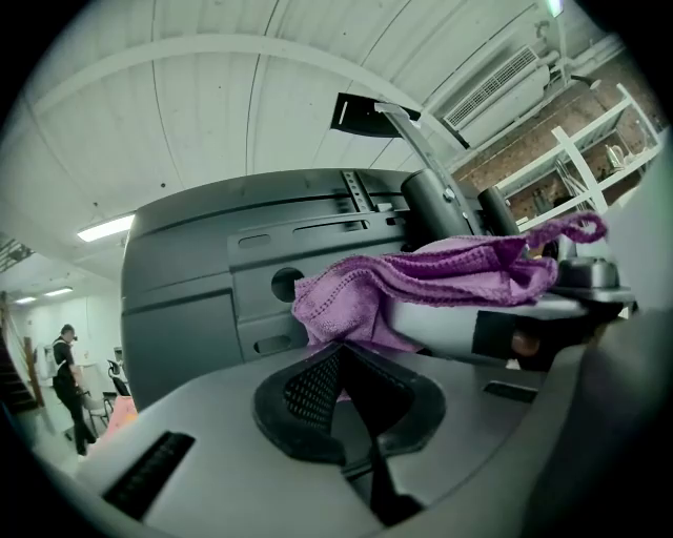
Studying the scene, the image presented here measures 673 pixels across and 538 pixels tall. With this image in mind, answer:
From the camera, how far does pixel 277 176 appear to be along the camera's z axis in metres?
0.30

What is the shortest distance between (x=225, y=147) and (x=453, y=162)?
2.73 meters

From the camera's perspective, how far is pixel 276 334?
0.418 ft

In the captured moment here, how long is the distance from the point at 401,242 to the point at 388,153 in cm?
215.5

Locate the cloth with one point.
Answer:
[442,277]

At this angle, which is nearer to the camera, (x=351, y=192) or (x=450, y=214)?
(x=450, y=214)

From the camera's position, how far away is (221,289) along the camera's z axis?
0.19 meters

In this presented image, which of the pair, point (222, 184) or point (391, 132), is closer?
point (222, 184)

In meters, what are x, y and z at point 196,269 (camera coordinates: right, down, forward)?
(-0.218, 0.009, 0.193)

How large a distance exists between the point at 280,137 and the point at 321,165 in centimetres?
60.6

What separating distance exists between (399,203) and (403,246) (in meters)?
0.20

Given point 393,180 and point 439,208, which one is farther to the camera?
point 393,180

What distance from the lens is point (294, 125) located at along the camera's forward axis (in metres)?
1.12

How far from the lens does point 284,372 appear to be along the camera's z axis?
62mm

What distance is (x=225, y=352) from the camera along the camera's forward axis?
0.17 metres

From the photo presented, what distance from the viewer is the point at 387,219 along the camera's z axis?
0.18 m

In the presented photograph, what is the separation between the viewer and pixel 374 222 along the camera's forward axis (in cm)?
17.3

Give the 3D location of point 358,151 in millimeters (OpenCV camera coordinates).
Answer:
(214, -1304, 1623)
